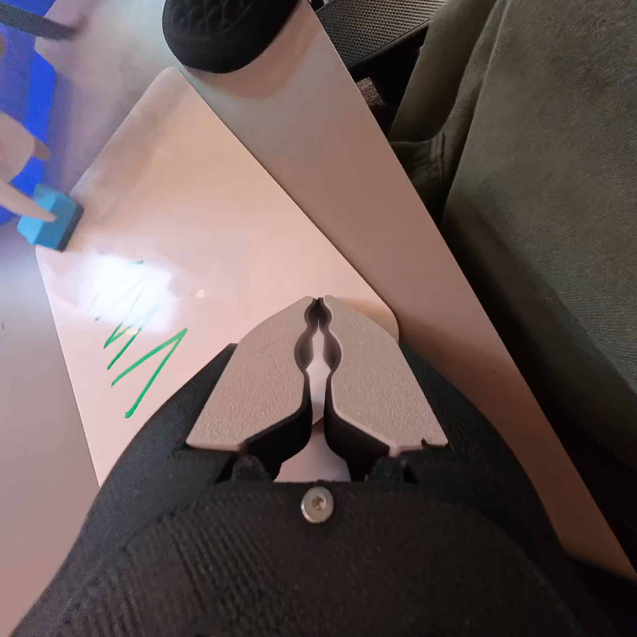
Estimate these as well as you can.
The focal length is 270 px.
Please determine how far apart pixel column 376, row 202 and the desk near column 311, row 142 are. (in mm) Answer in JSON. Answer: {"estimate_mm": 63}
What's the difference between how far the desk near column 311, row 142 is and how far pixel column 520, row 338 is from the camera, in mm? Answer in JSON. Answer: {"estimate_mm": 56}
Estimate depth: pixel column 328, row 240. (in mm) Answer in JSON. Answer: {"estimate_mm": 155}
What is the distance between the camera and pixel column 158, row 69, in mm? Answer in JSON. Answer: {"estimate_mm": 250}
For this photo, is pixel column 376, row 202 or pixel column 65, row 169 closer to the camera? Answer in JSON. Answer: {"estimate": "pixel column 376, row 202"}
